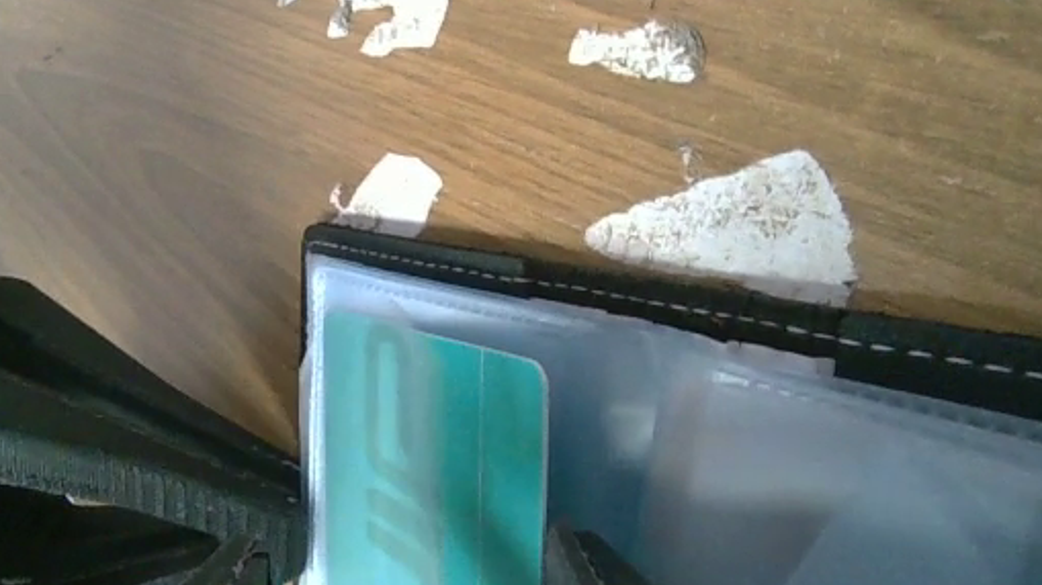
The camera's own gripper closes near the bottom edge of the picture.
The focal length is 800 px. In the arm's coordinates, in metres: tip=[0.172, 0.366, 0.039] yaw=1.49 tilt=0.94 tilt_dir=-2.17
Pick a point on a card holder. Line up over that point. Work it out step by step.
Card holder: at (813, 475)
Where the gripper would land: (511, 546)
Offset right in the picture ~ 0.036 m
Offset up in the picture ~ 0.014 m
Picture right, in the arm's axes = (cos(yaw), sin(yaw)) = (cos(1.49), sin(1.49)) = (0.081, 0.997)
Picture up, in the arm's axes = (-sin(yaw), cos(yaw)) = (-0.997, 0.081)
Move = offset right * picture right + offset up * picture up = 0.036 * (0.081, 0.997) + 0.014 * (-0.997, 0.081) = (-0.011, 0.037) m
New position = tip + move = (0.172, 0.366) + (-0.011, 0.037) = (0.161, 0.403) m
Length of the move = sqrt((-0.011)**2 + 0.037**2) = 0.039 m
Lined up already (within 0.02 m)? 0.039 >= 0.02, so no
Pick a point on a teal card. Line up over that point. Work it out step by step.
Teal card: at (432, 422)
Where the gripper would land: (511, 546)
Offset right in the picture ~ -0.015 m
Offset up in the picture ~ 0.014 m
Picture right, in the arm's axes = (cos(yaw), sin(yaw)) = (cos(1.49), sin(1.49)) = (0.081, 0.997)
Picture up, in the arm's axes = (-sin(yaw), cos(yaw)) = (-0.997, 0.081)
Move = offset right * picture right + offset up * picture up = -0.015 * (0.081, 0.997) + 0.014 * (-0.997, 0.081) = (-0.015, -0.014) m
New position = tip + move = (0.172, 0.366) + (-0.015, -0.014) = (0.157, 0.352) m
Length of the move = sqrt((-0.015)**2 + (-0.014)**2) = 0.021 m
Lined up already (within 0.02 m)? 0.021 >= 0.02, so no
